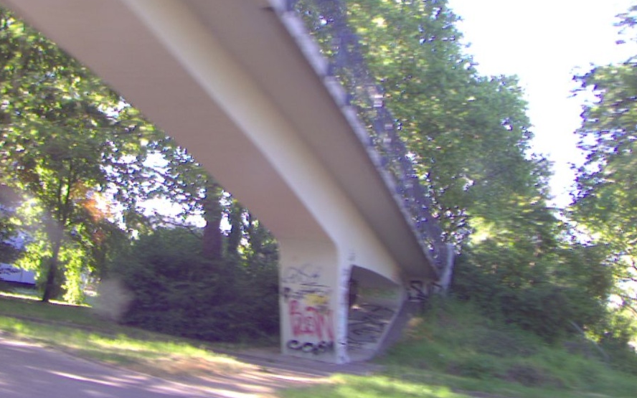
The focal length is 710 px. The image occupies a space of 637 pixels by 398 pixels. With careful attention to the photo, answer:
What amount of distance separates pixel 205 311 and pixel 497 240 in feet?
43.9

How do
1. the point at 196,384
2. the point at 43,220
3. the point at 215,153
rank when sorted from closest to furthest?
the point at 196,384, the point at 215,153, the point at 43,220

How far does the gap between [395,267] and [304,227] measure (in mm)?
9433

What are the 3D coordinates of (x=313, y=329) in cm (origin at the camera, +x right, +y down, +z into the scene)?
(-10, 335, 1895)

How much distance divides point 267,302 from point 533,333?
30.0 feet

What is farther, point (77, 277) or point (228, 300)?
point (77, 277)

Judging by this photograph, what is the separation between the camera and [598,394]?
764 inches

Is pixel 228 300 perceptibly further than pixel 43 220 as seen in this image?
No

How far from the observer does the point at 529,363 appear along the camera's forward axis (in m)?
20.0

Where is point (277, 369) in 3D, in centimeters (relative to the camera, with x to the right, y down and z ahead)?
(-92, 386, 1651)

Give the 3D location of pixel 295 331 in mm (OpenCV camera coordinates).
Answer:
(-599, 3449, 19157)

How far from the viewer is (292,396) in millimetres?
10954

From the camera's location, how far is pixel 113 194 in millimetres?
32417

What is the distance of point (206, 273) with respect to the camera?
892 inches

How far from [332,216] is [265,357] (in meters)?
4.25

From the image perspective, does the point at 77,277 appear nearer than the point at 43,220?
No

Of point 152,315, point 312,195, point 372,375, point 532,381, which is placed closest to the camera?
point 312,195

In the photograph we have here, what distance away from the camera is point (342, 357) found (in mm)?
19321

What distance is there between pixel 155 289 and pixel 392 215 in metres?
7.74

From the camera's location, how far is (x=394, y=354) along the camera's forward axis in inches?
917

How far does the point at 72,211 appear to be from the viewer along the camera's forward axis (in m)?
31.3

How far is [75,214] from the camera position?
3124 cm

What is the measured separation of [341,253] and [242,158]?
5.95 metres
